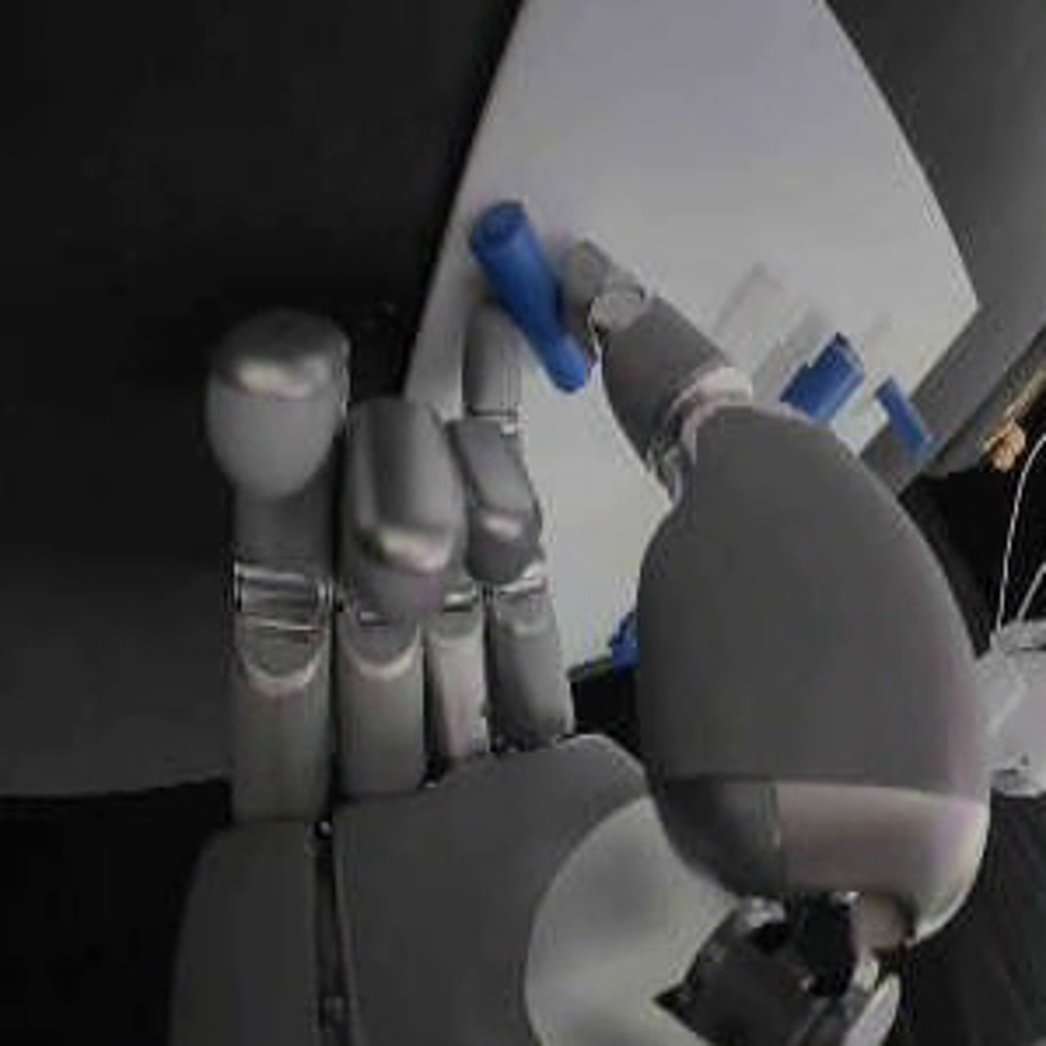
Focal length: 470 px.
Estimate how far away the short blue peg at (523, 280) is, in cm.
11.3
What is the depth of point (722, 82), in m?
0.102
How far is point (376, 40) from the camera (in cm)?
7.4
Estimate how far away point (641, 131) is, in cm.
10.6
